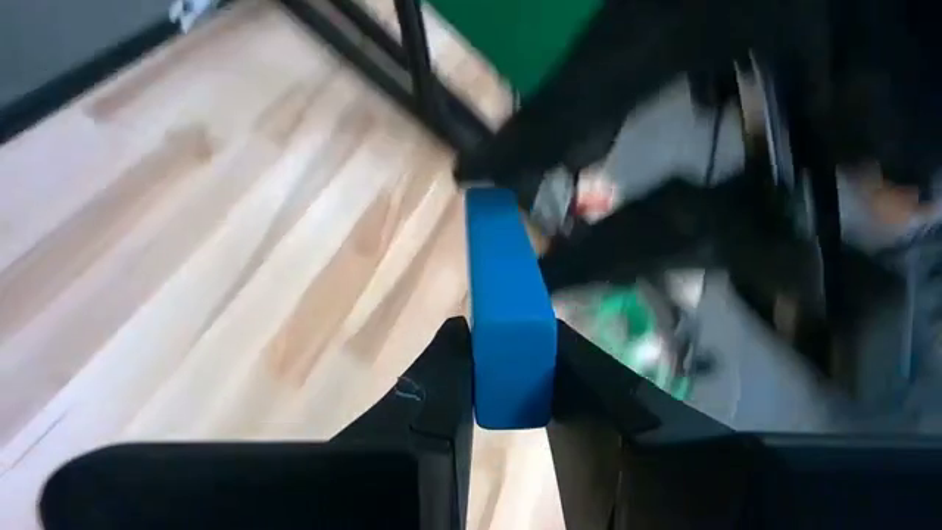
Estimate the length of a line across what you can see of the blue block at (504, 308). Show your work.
Actual size: about 1.5 cm
Opposite edges: (471, 310), (551, 306)
Size in pixels = sqrt((551 - 471)^2 + (310 - 306)^2) = 80 px
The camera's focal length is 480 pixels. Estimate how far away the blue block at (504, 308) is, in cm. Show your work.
Distance from the camera = focal length * actual size / size in pixels = 480 * 1.5 / 80 = 9.0 cm
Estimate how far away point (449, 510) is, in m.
0.052
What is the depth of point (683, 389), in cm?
67.5
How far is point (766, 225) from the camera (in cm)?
13.1
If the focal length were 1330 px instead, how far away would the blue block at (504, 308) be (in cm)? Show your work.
Distance from the camera = focal length * actual size / size in pixels = 1330 * 1.5 / 80 = 24.9 cm
